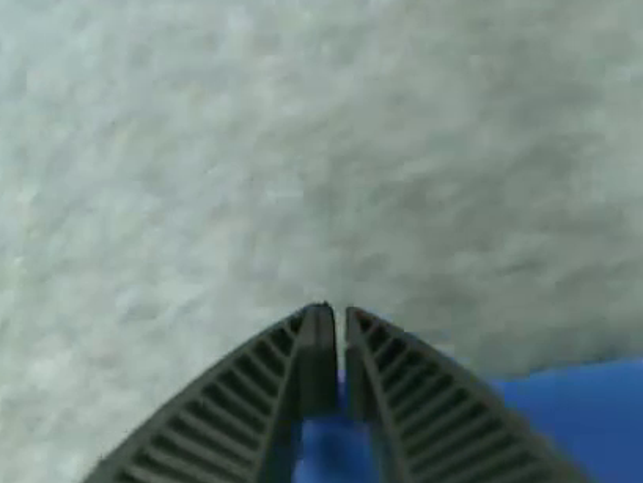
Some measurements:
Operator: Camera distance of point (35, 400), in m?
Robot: 0.166 metres
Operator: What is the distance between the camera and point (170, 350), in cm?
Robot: 16.3 centimetres
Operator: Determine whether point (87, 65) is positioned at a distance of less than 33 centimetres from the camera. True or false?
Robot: true
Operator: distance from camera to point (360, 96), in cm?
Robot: 16.4 centimetres
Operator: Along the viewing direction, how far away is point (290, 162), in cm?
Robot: 16.4 centimetres
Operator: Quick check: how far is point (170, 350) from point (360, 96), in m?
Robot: 0.072 metres
